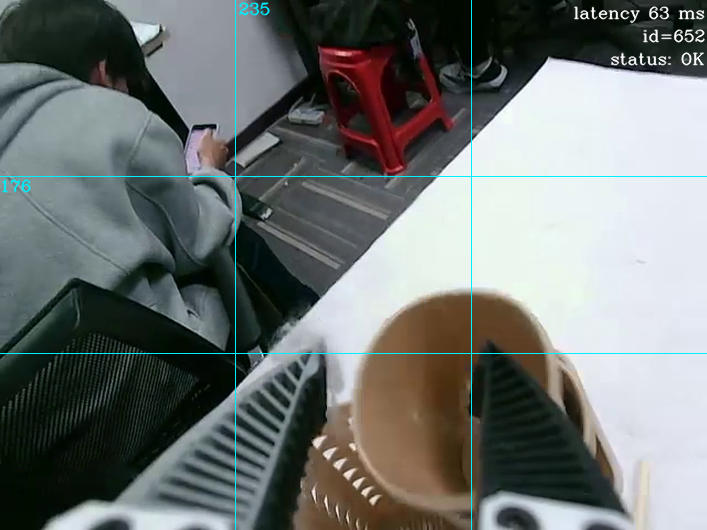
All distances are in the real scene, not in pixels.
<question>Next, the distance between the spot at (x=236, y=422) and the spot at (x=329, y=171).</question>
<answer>74.0 inches</answer>
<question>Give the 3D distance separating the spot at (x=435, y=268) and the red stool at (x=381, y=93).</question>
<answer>53.5 inches</answer>
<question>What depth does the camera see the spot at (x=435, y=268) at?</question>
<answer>19.3 inches</answer>
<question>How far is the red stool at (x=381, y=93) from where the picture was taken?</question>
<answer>67.4 inches</answer>
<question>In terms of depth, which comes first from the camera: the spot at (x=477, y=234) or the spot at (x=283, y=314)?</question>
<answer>the spot at (x=477, y=234)</answer>
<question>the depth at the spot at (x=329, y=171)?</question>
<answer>76.1 inches</answer>
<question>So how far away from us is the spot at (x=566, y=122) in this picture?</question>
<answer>22.0 inches</answer>
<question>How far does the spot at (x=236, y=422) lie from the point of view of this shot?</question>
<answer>3.9 inches</answer>
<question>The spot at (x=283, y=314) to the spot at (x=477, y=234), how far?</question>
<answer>25.2 inches</answer>
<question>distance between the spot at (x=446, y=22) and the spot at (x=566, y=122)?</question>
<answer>61.3 inches</answer>
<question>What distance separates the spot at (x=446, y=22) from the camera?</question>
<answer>75.1 inches</answer>
